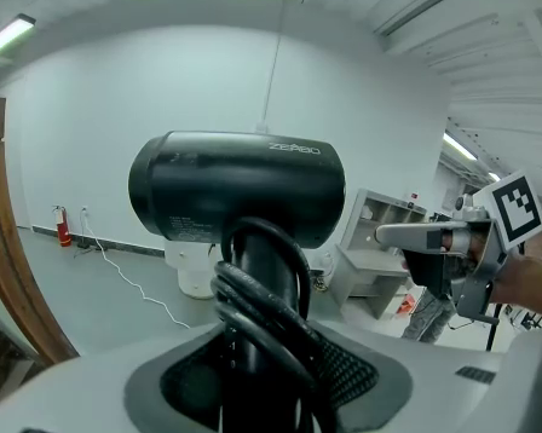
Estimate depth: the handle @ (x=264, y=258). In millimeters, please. 102 millimeters
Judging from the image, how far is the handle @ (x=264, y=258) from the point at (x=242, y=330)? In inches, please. 1.6 inches
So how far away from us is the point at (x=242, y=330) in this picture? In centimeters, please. 8.1 centimeters
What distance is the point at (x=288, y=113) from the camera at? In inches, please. 55.5 inches
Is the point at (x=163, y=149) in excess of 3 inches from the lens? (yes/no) Yes
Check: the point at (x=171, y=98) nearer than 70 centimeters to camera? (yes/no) No
